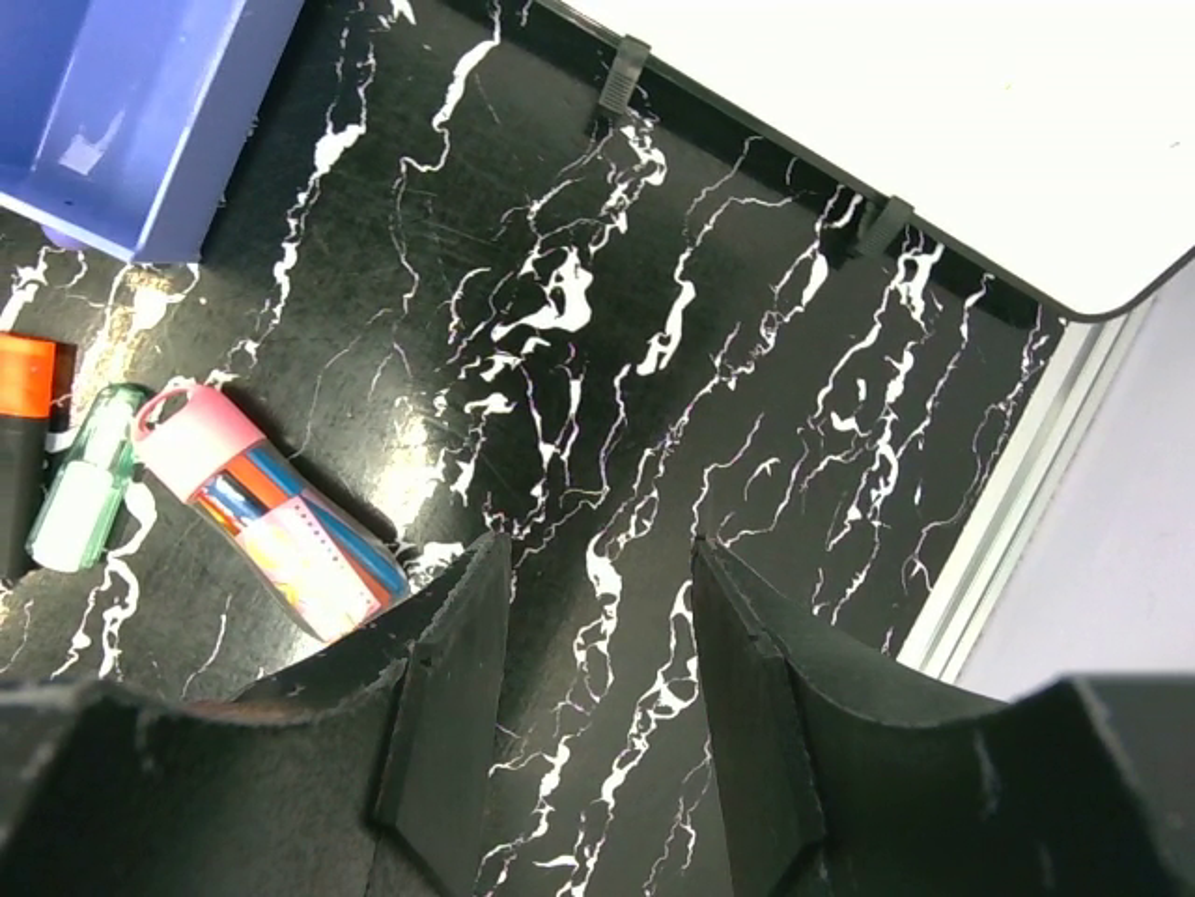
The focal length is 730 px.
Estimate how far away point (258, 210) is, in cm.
32.7
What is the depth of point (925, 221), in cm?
35.8
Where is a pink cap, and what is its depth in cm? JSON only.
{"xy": [206, 434], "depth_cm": 30.1}
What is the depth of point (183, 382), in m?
0.33
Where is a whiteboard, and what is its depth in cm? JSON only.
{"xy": [1031, 126], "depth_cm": 32.5}
